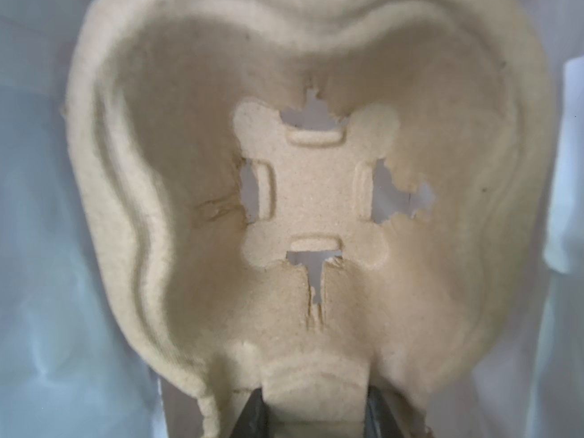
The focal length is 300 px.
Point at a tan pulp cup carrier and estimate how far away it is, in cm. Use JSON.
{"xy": [203, 51], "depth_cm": 7.0}
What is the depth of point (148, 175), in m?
0.07
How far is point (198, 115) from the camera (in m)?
0.08
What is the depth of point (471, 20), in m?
0.06
